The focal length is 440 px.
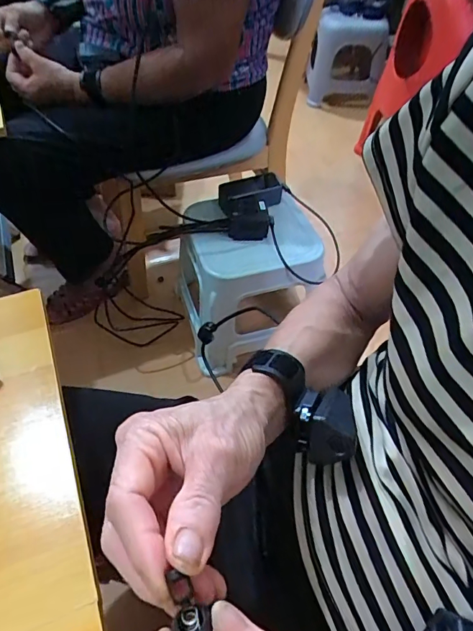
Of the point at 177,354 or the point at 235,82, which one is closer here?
the point at 235,82

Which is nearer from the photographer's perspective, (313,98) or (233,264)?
(233,264)

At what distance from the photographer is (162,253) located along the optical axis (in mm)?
1258

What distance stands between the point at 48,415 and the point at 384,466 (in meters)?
0.266

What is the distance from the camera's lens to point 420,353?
244 mm

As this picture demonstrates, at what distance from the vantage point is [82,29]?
2.603 feet

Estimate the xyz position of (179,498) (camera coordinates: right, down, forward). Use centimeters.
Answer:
(-2.7, 8.6, 20.6)

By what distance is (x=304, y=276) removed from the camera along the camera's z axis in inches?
33.78

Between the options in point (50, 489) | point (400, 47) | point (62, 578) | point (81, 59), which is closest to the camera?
point (62, 578)

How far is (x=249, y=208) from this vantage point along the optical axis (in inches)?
34.60

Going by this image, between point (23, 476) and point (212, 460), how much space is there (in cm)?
19.3

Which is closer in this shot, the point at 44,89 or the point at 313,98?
the point at 44,89

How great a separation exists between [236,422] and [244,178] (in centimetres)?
80.7

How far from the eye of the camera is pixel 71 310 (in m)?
1.077

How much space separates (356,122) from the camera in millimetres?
1937

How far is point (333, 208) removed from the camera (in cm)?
150.0

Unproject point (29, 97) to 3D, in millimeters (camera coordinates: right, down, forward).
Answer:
(-372, -391, 781)

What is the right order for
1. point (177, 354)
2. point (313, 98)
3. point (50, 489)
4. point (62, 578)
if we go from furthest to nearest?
point (313, 98) → point (177, 354) → point (50, 489) → point (62, 578)

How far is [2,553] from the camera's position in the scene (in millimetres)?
295

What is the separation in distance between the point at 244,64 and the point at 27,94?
1.265ft

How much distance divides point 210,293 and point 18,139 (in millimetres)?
411

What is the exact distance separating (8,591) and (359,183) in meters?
1.518

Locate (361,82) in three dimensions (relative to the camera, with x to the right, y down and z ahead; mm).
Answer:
(547, -1018, 1901)
